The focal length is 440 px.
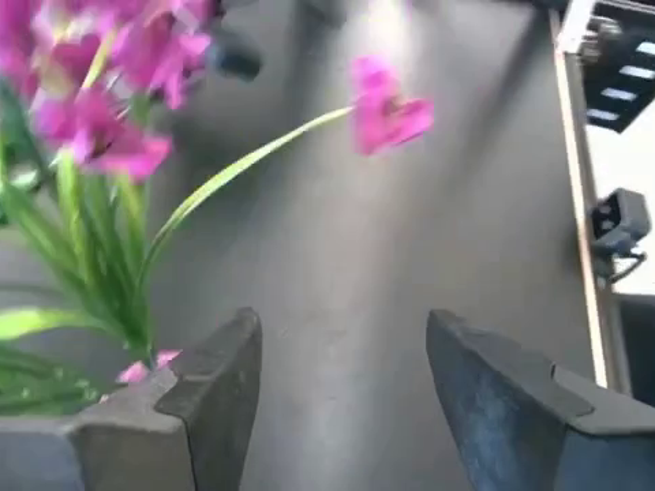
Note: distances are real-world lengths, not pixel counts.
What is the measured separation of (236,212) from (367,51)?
29.8 centimetres

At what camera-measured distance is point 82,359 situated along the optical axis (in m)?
0.32

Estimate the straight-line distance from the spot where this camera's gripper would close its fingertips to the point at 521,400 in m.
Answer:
0.05

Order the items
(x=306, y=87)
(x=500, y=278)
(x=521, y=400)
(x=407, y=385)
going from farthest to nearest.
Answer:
(x=306, y=87) → (x=500, y=278) → (x=407, y=385) → (x=521, y=400)

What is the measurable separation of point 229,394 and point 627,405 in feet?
0.20

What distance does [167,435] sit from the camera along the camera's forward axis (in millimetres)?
51

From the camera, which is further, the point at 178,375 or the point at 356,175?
the point at 356,175

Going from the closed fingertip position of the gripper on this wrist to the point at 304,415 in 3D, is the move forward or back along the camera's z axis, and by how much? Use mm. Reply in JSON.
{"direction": "forward", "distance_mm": 217}

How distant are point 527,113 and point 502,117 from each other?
3.7 cm

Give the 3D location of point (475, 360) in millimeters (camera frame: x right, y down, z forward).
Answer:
(27, 21, 82)

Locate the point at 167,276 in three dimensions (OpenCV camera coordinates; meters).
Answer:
(-0.135, 0.026, 0.364)

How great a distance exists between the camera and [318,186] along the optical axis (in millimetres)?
435

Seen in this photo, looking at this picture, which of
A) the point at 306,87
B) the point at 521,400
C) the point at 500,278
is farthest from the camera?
the point at 306,87

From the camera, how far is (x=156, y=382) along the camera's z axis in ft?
0.22

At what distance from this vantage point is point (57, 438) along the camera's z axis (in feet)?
0.11

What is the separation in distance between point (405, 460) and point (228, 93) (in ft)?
1.31

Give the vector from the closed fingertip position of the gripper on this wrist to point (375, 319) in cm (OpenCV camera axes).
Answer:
(3.5, 4.2, 26.4)

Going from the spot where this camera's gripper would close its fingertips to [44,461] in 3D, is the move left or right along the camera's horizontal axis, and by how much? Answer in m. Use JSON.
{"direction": "left", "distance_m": 0.028}

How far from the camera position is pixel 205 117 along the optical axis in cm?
46.0

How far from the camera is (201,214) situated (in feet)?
1.31

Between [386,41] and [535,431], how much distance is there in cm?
59.2

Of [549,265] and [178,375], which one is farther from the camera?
[549,265]

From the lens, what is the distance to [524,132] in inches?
20.83

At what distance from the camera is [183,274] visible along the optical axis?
0.37 m

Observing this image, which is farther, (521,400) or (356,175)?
(356,175)

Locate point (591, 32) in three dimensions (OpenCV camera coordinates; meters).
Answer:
(0.400, -0.324, 0.688)
